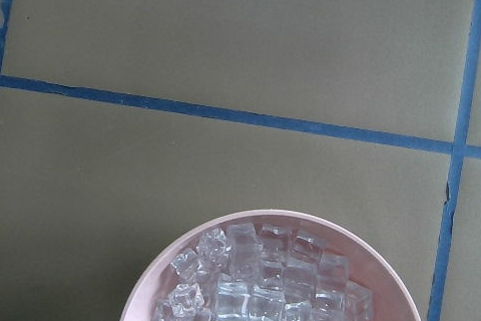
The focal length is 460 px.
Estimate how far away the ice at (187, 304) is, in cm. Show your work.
Real size ≈ 2.4 cm
Opposite edges: (181, 284), (191, 316)
Size in pixels = √((191 − 181)² + (316 − 284)²) = 34 px
Depth = focal length × real size ÷ size in pixels = 460 × 2.4 ÷ 34 = 32.5 cm
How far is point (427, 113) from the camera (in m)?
0.391
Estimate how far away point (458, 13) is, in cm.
39.2
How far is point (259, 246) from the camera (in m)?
0.341
